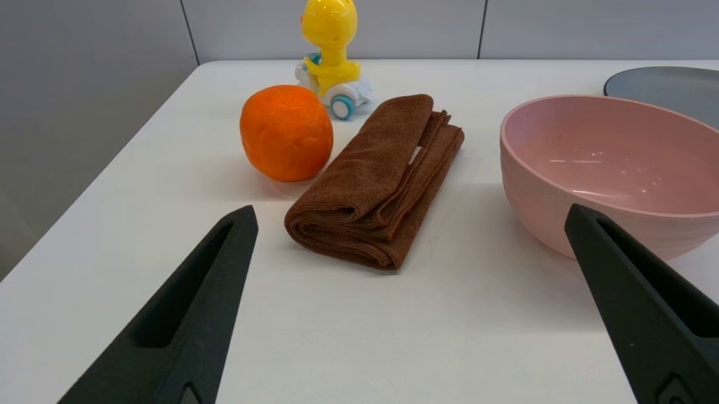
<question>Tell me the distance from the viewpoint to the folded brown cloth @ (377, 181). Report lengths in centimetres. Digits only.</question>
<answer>29.6</answer>
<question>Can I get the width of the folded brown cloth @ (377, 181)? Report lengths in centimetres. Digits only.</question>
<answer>8.3</answer>
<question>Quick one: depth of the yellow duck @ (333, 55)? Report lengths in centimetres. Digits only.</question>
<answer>41.6</answer>
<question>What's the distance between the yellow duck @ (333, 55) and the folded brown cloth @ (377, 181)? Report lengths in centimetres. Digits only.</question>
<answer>19.4</answer>
